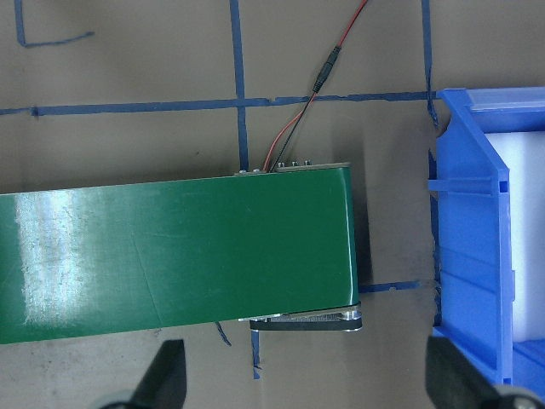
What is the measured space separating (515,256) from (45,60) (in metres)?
0.60

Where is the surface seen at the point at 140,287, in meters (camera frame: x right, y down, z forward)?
(-0.136, 0.085, 0.404)

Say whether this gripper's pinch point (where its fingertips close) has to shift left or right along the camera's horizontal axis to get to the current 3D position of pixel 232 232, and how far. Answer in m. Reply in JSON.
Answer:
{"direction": "left", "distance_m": 0.055}

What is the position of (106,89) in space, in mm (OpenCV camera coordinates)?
(-193, -133, 457)

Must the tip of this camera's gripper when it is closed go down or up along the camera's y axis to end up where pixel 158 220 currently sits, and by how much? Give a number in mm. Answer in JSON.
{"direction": "up", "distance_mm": 42}

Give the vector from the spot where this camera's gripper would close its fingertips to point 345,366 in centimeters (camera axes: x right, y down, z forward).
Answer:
(7.9, 15.0, 34.7)

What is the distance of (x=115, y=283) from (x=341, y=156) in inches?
11.58

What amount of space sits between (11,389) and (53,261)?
0.662 feet

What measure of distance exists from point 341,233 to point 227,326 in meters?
0.19

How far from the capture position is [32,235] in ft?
1.28

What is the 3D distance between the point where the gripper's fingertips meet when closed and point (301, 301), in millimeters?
265

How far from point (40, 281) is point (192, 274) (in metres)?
0.15

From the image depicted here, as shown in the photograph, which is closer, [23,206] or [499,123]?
[23,206]

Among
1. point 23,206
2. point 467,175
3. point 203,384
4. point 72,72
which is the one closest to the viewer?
point 23,206

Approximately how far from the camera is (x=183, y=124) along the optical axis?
46.8 cm

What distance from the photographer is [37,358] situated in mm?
468

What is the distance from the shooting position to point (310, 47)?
478 millimetres

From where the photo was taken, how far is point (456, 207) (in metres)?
0.46

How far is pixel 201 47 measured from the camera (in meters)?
0.47

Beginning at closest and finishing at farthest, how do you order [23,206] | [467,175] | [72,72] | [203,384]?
1. [23,206]
2. [467,175]
3. [72,72]
4. [203,384]

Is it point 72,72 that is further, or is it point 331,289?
point 72,72

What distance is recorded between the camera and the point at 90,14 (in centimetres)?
45.1

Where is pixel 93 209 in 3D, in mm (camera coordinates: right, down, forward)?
(-180, 5, 395)

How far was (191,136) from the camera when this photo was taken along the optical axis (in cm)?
47.0

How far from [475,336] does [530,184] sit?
201mm

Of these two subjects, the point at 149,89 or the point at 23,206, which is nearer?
the point at 23,206

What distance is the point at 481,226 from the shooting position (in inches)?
15.92
